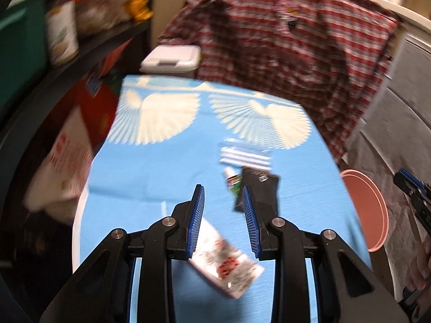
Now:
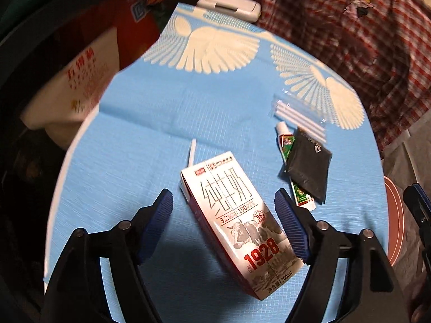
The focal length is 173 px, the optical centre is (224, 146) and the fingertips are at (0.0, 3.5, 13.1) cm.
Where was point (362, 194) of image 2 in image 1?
[316, 199]
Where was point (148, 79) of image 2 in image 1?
[117, 159]
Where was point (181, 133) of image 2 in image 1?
[153, 197]
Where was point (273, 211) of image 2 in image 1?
[229, 237]
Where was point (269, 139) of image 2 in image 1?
[220, 184]
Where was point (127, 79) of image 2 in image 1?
[102, 164]
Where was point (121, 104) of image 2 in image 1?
[103, 185]
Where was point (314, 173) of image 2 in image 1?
[262, 200]
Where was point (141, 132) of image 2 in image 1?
[123, 203]
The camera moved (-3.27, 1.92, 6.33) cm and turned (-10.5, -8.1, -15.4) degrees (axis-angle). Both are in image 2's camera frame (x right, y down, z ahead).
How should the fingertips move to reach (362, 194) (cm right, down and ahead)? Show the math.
In image 1: (316, 199)
Lens distortion: too large to triangulate
Depth ≈ 19.4 cm
Right of the camera ≈ 21.1 cm
Down from the camera ≈ 7.3 cm
From the fingertips = (right, down, depth) − fingertips = (21.1, 7.3, 19.4) − (0.0, 3.5, 13.1) = (21.1, 3.8, 6.3) cm
If I closed now, would that point be between the fingertips? no
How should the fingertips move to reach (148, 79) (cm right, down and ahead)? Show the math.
In image 1: (117, 159)
Lens distortion: too large to triangulate
Depth ≈ 19.4 cm
Right of the camera ≈ -9.7 cm
Down from the camera ≈ -8.5 cm
From the fingertips = (right, down, depth) − fingertips = (-9.7, -8.5, 19.4) − (0.0, 3.5, 13.1) = (-9.7, -12.0, 6.3) cm
If I closed now, would that point be between the fingertips? no
